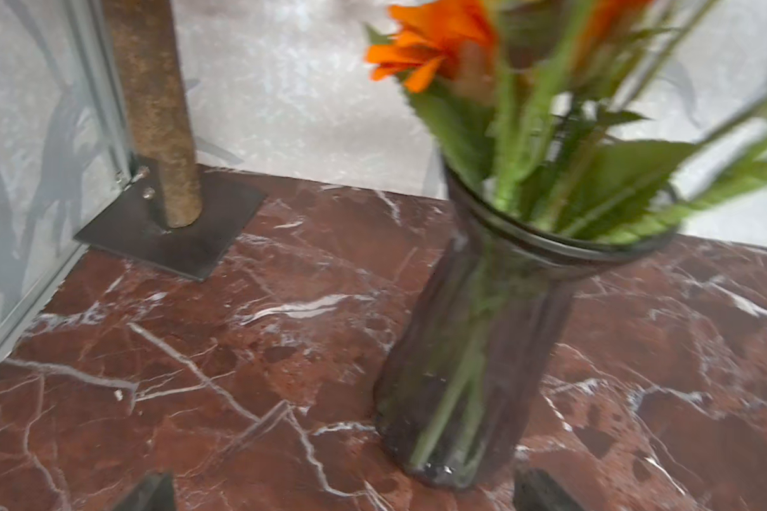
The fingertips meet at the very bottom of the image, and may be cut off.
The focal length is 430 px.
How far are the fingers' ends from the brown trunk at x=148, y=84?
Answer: 34.0 cm
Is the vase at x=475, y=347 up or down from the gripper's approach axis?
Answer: Down
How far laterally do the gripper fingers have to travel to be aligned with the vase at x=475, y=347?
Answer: Right by 6.6 cm
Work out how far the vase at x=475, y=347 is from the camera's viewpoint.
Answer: 21.5 cm
